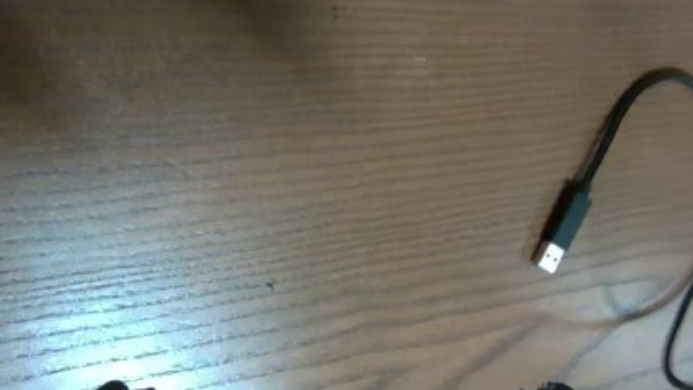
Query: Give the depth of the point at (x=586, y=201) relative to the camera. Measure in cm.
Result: 25.4 cm
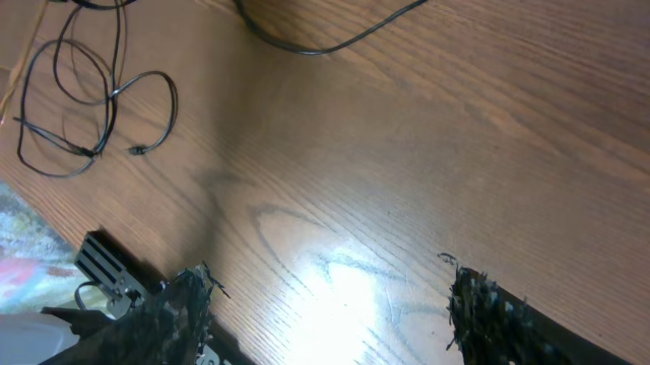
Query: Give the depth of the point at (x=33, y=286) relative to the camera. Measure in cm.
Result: 89.7 cm
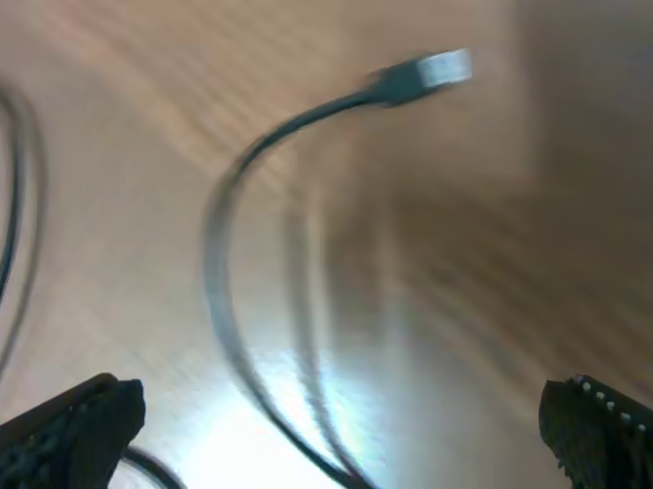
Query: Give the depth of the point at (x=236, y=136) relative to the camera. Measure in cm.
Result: 20.1 cm
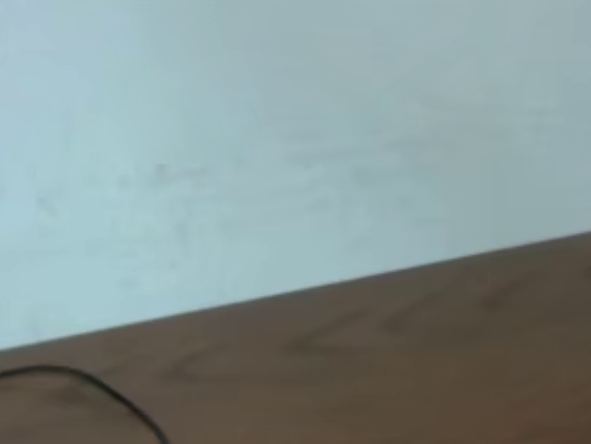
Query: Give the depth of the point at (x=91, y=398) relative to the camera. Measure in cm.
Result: 57.5 cm
